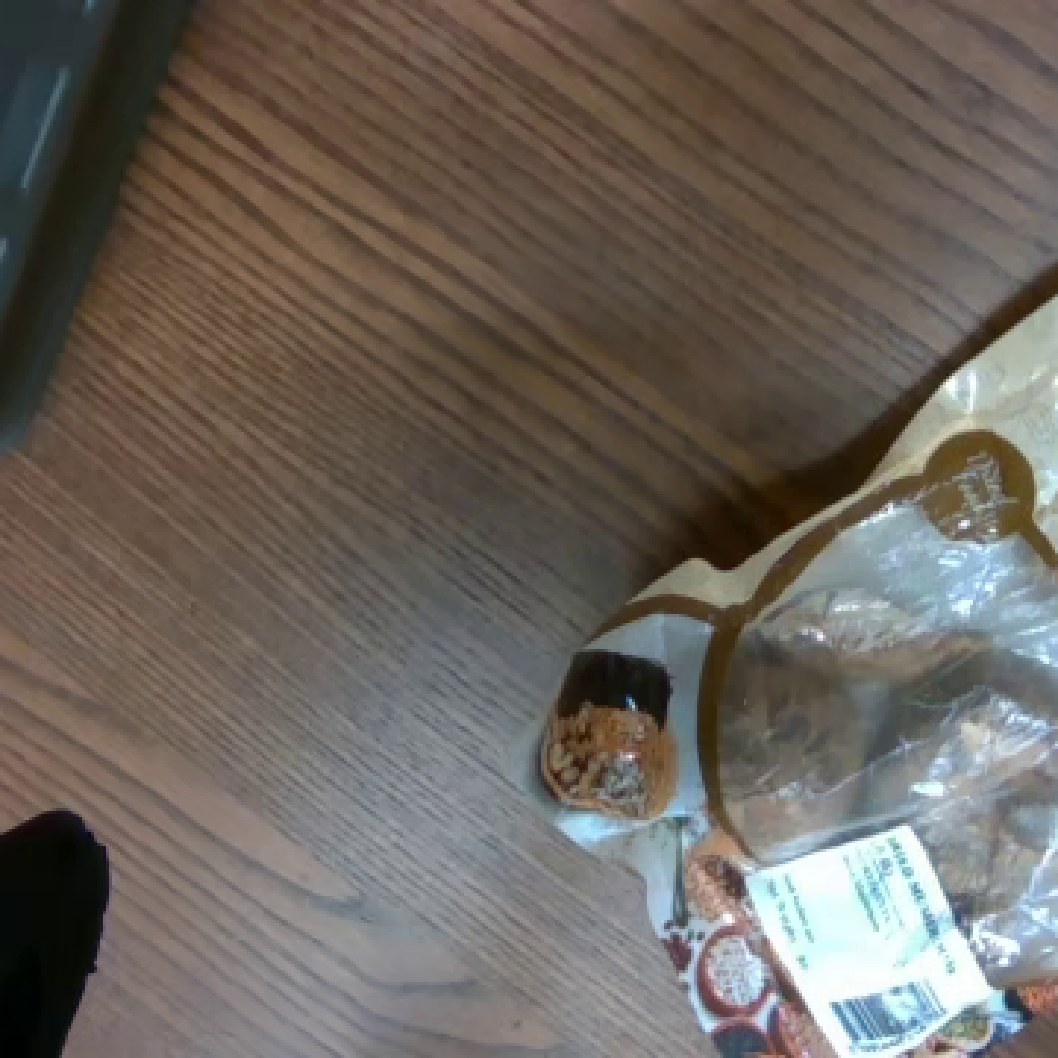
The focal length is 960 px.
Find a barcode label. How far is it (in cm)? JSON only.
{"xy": [868, 941], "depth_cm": 21.3}
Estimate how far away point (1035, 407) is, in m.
0.195
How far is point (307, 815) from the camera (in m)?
0.267
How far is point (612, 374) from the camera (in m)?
0.228
